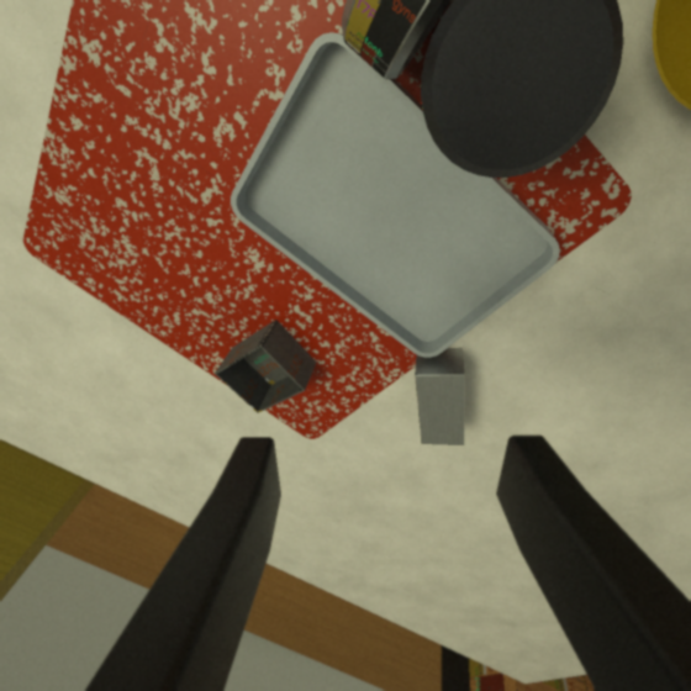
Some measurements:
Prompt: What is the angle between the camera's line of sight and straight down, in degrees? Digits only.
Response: 38

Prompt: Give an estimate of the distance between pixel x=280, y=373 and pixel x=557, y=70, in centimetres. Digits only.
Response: 34

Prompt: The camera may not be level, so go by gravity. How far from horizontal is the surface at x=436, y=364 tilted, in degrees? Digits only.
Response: 90

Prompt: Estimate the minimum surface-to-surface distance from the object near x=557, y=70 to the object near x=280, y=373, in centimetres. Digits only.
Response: 21

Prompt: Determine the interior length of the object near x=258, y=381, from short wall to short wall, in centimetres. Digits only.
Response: 6

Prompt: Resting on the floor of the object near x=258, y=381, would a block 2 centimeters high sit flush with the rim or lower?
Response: yep

